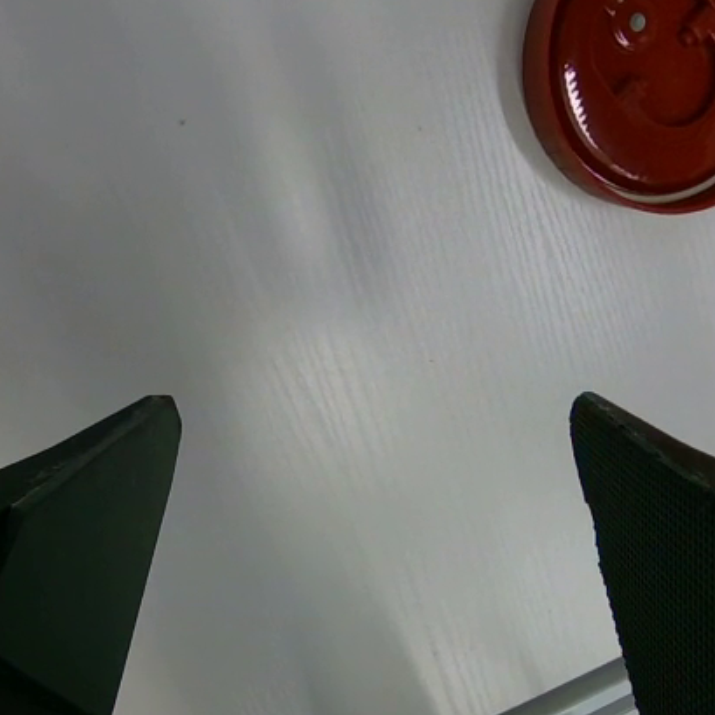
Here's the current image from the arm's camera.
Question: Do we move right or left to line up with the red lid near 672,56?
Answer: right

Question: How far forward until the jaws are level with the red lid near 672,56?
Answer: 7 in

